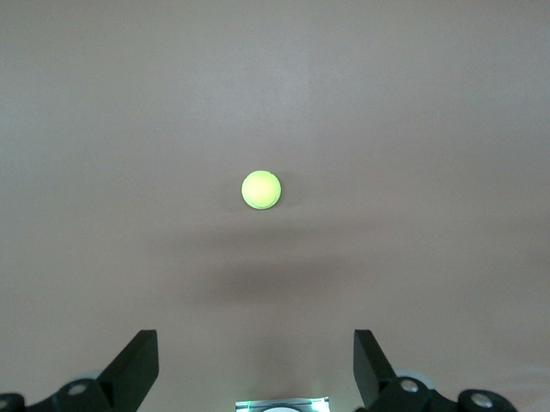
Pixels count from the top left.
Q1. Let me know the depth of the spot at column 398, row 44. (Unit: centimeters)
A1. approx. 55.1 centimeters

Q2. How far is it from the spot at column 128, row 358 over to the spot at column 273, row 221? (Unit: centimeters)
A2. approx. 48.7 centimeters

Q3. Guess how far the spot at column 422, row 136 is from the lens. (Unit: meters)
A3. approx. 0.579 meters

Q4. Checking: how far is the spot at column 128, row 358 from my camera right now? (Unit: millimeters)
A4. approx. 123 millimeters

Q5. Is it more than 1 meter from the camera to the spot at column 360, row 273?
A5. no

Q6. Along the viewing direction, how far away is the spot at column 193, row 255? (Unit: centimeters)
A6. approx. 61.7 centimeters

